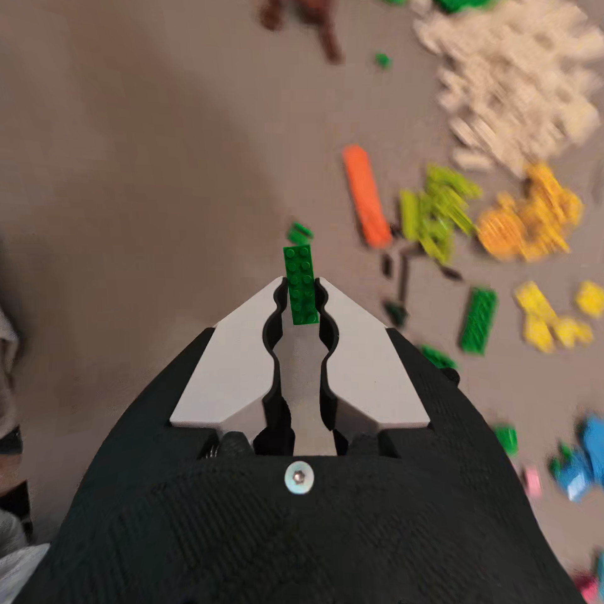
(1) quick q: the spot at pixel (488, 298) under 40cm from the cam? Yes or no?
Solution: Yes.
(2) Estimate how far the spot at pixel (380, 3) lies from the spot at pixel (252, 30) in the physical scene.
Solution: About 9.8cm.
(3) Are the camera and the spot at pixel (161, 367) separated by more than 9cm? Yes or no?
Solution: Yes.
